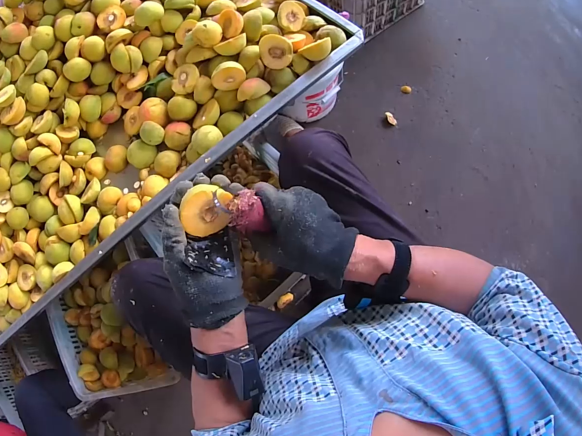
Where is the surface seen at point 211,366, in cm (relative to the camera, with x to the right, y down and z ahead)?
(-7.9, 16.9, 30.7)

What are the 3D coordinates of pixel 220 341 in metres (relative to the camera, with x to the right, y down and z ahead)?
(-0.072, 0.141, 0.317)

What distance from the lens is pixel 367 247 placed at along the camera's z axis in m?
0.315

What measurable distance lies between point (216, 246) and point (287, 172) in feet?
0.645

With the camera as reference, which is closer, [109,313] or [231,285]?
[231,285]

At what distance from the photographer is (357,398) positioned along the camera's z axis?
0.719 ft

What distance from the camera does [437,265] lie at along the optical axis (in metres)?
0.303

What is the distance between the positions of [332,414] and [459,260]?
21.0cm

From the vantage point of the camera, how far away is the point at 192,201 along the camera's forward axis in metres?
0.308

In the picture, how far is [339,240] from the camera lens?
0.310 metres

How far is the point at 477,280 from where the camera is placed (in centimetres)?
29.2

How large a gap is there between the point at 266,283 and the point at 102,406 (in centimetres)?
74.8

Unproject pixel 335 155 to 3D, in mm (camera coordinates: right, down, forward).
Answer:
(74, -97, 473)

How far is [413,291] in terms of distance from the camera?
0.305 metres

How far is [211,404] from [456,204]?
860 millimetres

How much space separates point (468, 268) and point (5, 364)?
1501mm

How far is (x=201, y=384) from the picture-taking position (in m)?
0.318

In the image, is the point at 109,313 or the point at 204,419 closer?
the point at 204,419

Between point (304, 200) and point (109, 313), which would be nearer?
point (304, 200)

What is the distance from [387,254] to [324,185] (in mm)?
184

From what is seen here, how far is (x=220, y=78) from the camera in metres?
0.480
